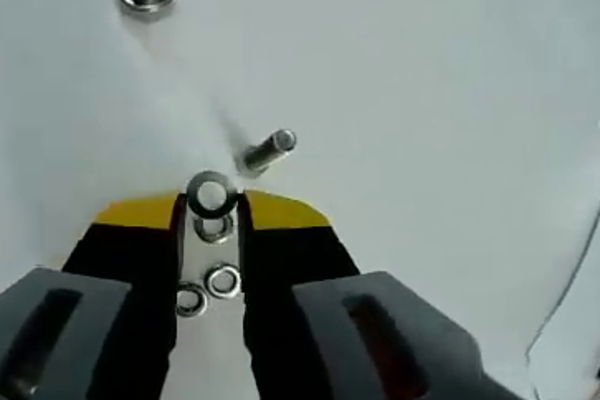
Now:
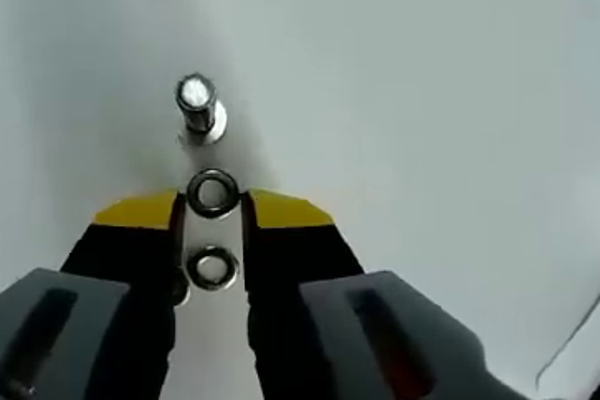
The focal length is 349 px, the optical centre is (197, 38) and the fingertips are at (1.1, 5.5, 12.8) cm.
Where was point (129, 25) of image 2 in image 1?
[138, 99]
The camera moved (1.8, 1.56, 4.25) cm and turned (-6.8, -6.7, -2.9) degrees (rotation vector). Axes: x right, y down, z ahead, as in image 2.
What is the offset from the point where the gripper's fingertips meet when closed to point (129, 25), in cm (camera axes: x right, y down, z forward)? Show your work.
Same point in image 1: (138, 99)
Lens distortion: small
Without the rotation = (138, 99) rotated by (6.8, 6.7, 2.9) degrees = (178, 54)
Disparity in x = 178 - 129 = 49 px
Pixels from centre = 178 - 197 = -19 px
Depth = (focal length * move right - pixels from centre * move ahead) / disparity = (349 * 1.8 - (-19) * 4.25) / 49 = (628.2 - (-80.75)) / 49 = 708.95 / 49 = 14.5 cm
Right of the camera = (x - centre x) * depth / focal length = (129 - 197) * 14.5 / 349 = -2.8 cm
Down from the camera = (y - centre y) * depth / focal length = (25 - 38) * 14.5 / 349 = -0.5 cm
Offset = (right, down, depth) - fingertips = (-2.8, -0.5, 14.5) - (1.1, 5.5, 12.8) = (-3.9, -6.0, 1.7) cm
If I closed now, would that point be between the fingertips? no
